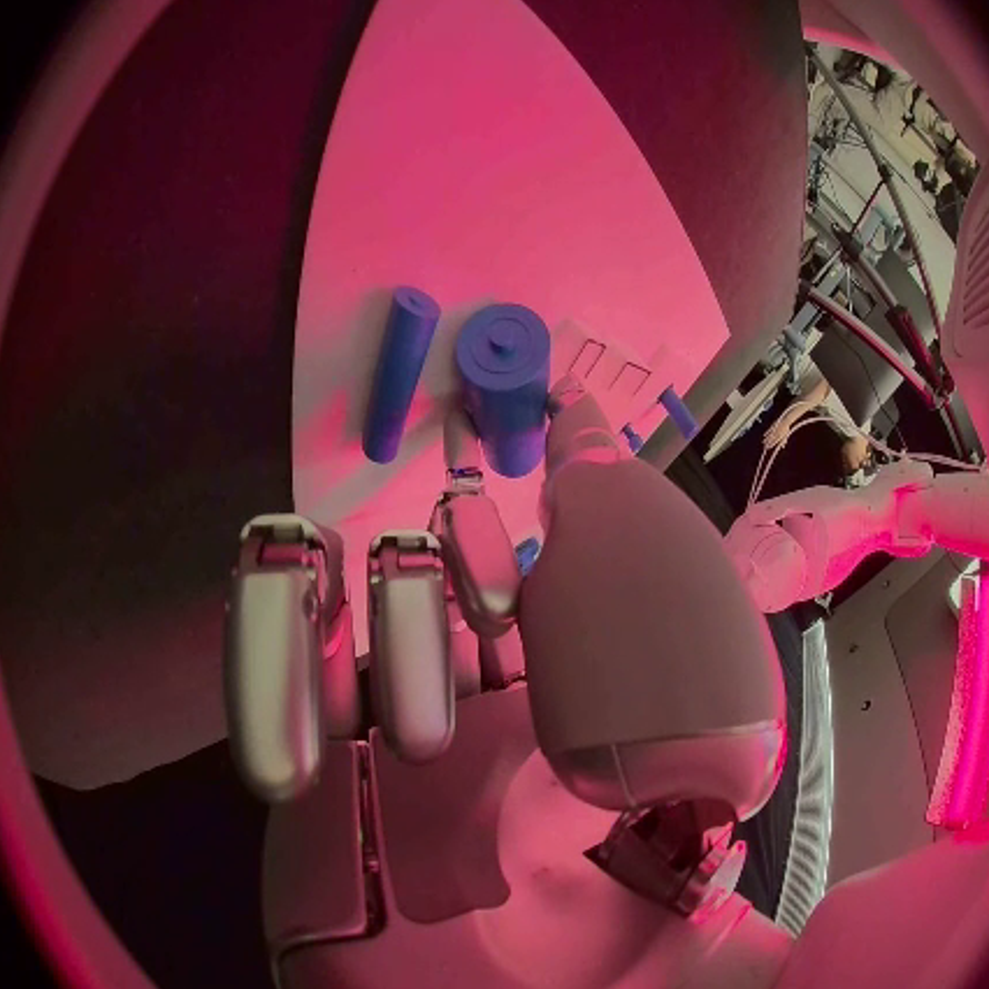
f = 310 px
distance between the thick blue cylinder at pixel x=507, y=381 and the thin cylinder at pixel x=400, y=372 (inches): 1.4
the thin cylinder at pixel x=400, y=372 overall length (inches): 2.0
